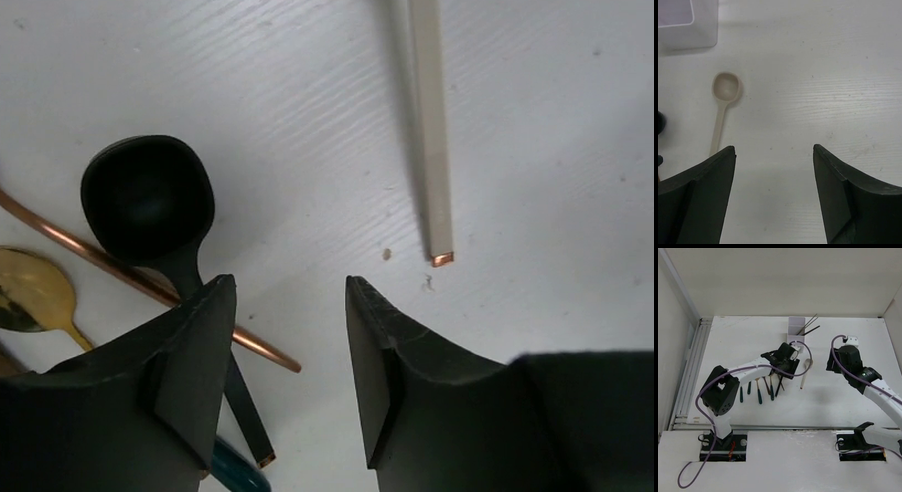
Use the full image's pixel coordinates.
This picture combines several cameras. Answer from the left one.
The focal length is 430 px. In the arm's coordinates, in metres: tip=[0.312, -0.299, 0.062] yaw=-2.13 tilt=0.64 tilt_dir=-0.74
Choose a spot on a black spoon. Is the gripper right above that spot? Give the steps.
Black spoon: at (146, 197)
Spot straight below the gripper: (276, 246)
Offset right in the picture: about -0.049 m
Offset up in the picture: about 0.028 m
Picture right, in the arm's axes = (cos(yaw), sin(yaw)) = (cos(-2.13), sin(-2.13)) = (-0.531, -0.848)
Picture up, in the arm's axes = (-sin(yaw), cos(yaw)) = (0.848, -0.531)
Move = offset right * picture right + offset up * picture up = -0.049 * (-0.531, -0.848) + 0.028 * (0.848, -0.531) = (0.050, 0.027) m
Target = tip + move = (0.312, -0.299) + (0.050, 0.027) = (0.362, -0.272) m
Distance to move = sqrt(0.050^2 + 0.027^2) = 0.057 m
Lined up (within 0.02 m)? 0.057 >= 0.02, so no
